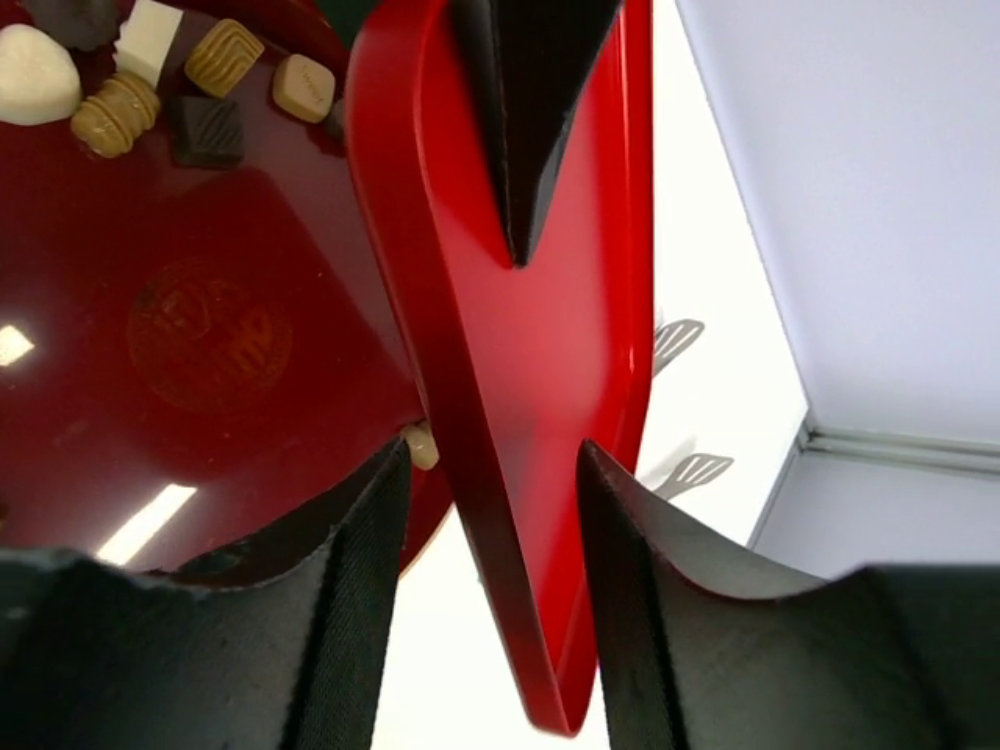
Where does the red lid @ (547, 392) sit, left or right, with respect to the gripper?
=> Right.
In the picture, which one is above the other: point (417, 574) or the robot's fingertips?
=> The robot's fingertips.
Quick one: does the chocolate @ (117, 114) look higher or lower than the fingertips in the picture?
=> Higher.
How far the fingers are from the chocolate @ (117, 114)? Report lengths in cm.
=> 20.3 centimetres.
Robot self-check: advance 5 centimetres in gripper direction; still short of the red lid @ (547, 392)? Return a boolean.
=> False
